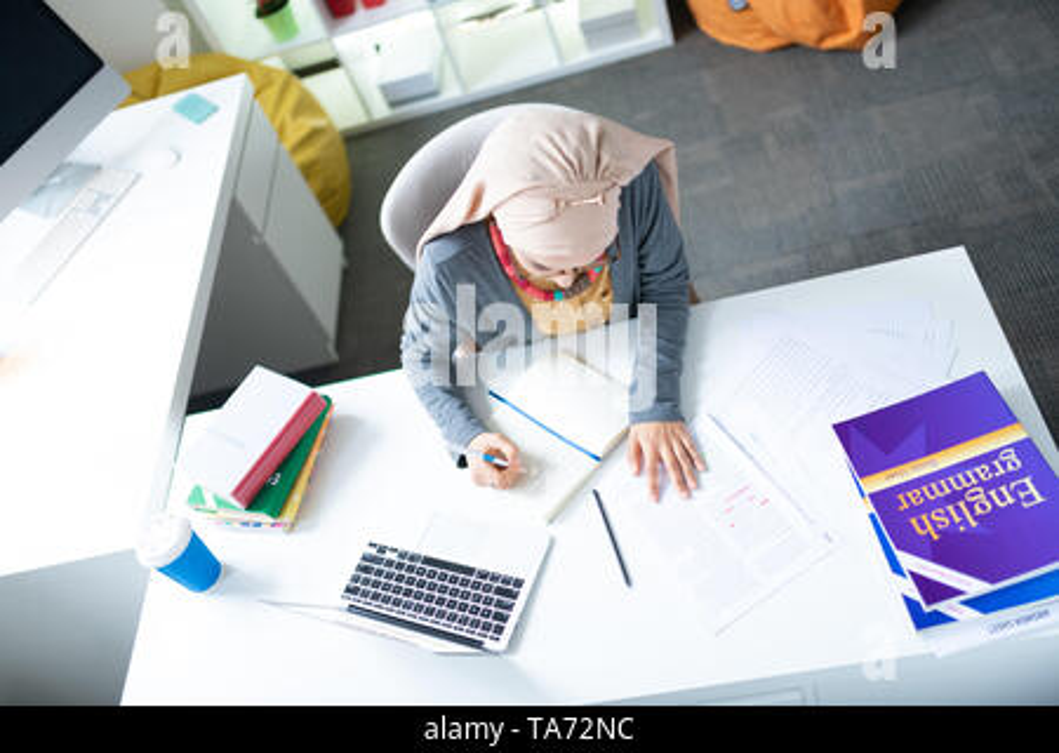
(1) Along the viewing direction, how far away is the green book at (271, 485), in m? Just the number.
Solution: 1.796
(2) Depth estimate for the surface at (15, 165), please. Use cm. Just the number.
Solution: 211.8
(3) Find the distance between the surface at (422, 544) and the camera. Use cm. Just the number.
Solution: 173.2
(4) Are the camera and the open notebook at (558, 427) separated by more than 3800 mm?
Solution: No.
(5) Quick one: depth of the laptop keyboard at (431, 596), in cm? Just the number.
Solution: 167.9
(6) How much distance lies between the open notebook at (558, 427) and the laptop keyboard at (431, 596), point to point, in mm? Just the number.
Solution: 323
